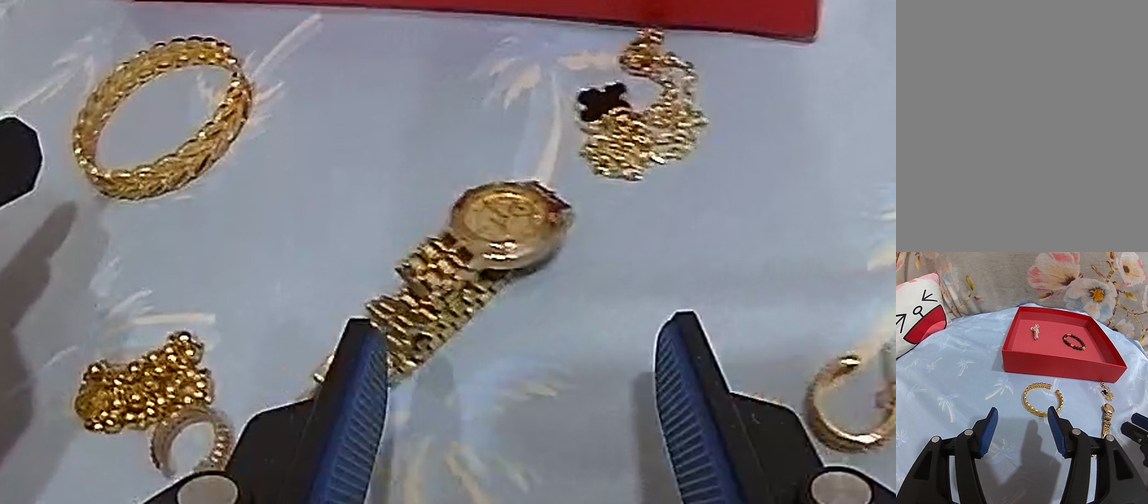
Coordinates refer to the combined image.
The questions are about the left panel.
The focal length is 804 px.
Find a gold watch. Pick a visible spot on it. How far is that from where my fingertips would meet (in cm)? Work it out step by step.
Where the fingertips would meet: at (526, 365), depth ≈ 12.9 cm
Gold watch: at (478, 253), depth ≈ 15.6 cm
Ahead = object depth - fingertip depth = 15.6 - 12.9 = 2.7 cm
Right of the fingertips ≈ -0.9 cm
Down from the fingertips ≈ -1.5 cm
Total distance = √(ahead² + right² + down²) = √(2.7² + (-0.9)² + (-1.5)²) = 3.2 cm
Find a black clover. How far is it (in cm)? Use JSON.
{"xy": [602, 102], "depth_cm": 18.7}
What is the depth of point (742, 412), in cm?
9.4
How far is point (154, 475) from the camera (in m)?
0.142
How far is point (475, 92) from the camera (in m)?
0.200
